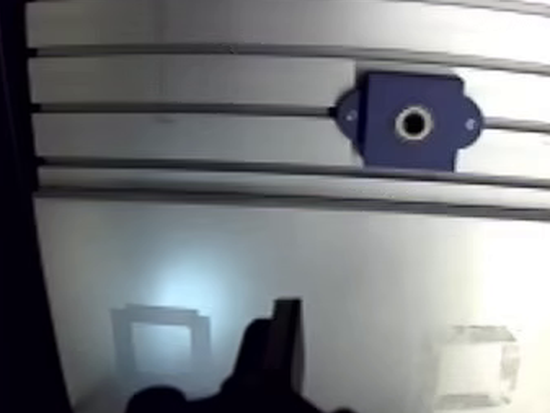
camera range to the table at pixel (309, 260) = 54.6 centimeters
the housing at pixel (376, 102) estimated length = 12.5 centimeters
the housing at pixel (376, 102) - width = 7.7 centimeters
